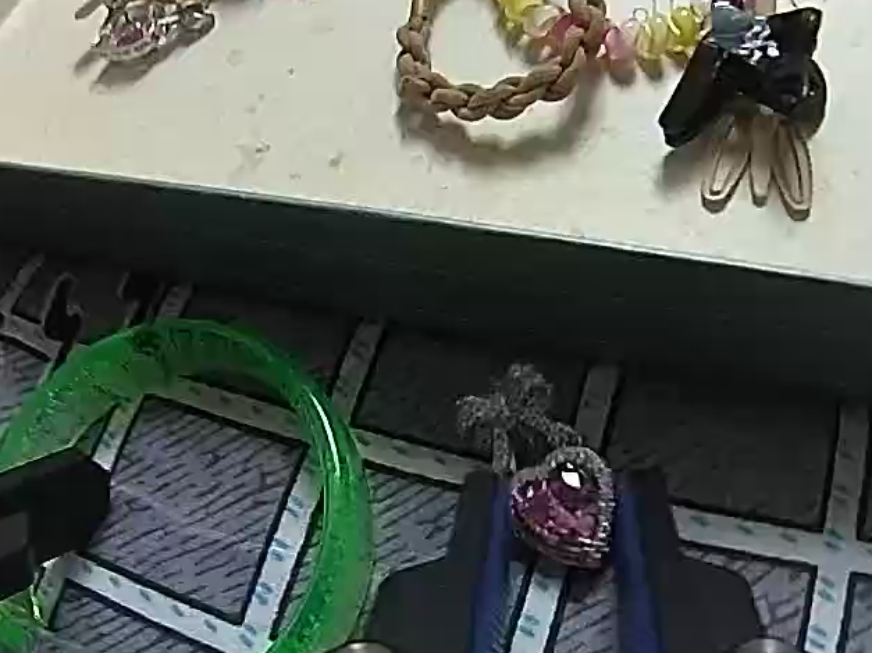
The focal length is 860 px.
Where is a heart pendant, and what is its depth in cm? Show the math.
Location: (566, 495)
Endpoints: (561, 448), (561, 564)
Apparent size = 564 - 448 = 116 px
True size ≈ 1.8 cm
Depth = focal length × true size / apparent size = 860 × 1.8 / 116 = 13.3 cm
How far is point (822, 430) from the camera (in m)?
0.134
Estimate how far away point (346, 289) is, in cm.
14.2
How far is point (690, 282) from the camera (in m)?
0.116
